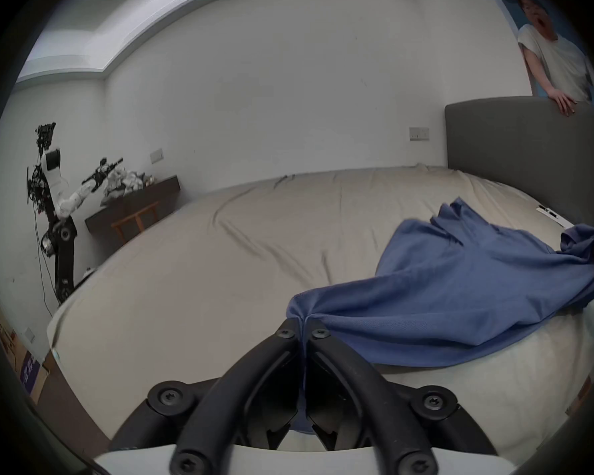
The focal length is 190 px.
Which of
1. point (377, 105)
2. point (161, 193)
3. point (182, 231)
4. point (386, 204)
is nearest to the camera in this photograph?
point (386, 204)

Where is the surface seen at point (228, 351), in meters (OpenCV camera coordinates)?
(-0.092, 0.150, 0.211)

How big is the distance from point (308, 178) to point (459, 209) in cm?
89.8

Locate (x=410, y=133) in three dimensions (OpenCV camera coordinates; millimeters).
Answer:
(822, -766, 1089)

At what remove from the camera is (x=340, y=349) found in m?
0.074

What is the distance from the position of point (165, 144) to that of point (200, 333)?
1.730 metres

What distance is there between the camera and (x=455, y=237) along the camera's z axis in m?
0.302

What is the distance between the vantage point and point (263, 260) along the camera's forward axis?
0.399 metres

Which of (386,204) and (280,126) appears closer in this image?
(386,204)

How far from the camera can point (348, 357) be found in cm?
6.8

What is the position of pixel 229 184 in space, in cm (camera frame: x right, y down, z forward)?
(-54.0, -42.3, 141.4)

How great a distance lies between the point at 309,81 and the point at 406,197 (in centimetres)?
105.9

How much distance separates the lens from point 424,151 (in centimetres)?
113.1

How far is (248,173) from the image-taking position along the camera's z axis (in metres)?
1.361

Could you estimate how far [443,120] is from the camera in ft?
3.212

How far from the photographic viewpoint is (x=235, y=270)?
0.382 m

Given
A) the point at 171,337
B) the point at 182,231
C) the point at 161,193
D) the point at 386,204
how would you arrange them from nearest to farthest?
the point at 171,337 < the point at 386,204 < the point at 182,231 < the point at 161,193

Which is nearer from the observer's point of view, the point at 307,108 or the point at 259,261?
the point at 259,261

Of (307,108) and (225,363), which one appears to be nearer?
(225,363)

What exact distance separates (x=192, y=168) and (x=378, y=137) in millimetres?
1480

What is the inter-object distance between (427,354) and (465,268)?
0.183 meters

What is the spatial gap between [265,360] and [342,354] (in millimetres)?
33

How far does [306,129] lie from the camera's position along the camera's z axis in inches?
46.32
